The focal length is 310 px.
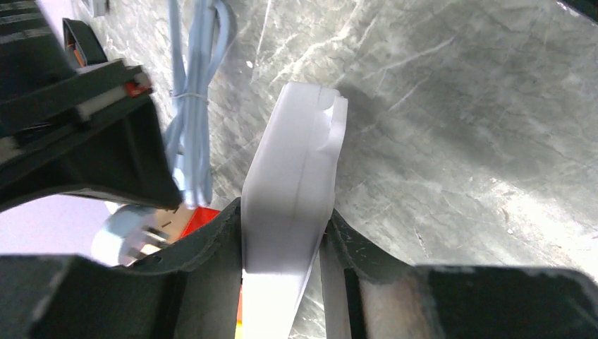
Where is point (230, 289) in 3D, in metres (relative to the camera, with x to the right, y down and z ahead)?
(-0.023, 0.041, 0.106)

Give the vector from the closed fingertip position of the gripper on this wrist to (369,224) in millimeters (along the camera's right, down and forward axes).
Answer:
(57, 21, 68)

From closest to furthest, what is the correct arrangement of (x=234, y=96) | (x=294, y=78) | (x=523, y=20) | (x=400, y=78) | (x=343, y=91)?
(x=523, y=20) → (x=400, y=78) → (x=343, y=91) → (x=294, y=78) → (x=234, y=96)

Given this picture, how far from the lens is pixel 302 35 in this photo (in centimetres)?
20.4

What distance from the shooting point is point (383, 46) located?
16.7 cm

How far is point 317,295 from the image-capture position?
0.294 metres

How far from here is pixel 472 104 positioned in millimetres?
145

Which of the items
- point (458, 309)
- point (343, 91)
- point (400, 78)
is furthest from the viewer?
point (343, 91)

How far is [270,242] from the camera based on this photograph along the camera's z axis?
0.121 m

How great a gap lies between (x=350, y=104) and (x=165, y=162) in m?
0.128

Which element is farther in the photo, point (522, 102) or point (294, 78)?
point (294, 78)

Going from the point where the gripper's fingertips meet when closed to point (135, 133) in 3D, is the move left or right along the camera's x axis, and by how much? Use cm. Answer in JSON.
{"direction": "left", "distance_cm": 9.0}

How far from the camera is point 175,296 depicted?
59 millimetres

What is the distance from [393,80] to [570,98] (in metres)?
0.077

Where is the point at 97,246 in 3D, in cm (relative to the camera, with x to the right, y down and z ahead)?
(-11.7, 4.4, 17.6)

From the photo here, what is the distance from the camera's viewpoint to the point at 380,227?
0.210 metres

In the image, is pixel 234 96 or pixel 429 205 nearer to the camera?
pixel 429 205

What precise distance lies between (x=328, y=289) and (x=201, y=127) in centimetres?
20.5

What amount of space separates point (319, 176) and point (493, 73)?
93 millimetres

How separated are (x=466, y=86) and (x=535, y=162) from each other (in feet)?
0.150

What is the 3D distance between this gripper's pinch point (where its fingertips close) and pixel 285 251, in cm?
3.0

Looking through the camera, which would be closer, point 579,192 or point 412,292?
point 412,292

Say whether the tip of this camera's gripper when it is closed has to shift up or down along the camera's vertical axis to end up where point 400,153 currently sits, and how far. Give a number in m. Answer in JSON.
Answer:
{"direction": "up", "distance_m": 0.028}

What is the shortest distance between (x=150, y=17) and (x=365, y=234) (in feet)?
1.137

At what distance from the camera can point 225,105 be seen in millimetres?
302

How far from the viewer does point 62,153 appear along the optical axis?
13.0cm

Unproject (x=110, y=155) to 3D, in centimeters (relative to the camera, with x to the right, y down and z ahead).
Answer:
(-10.2, -0.9, 16.4)
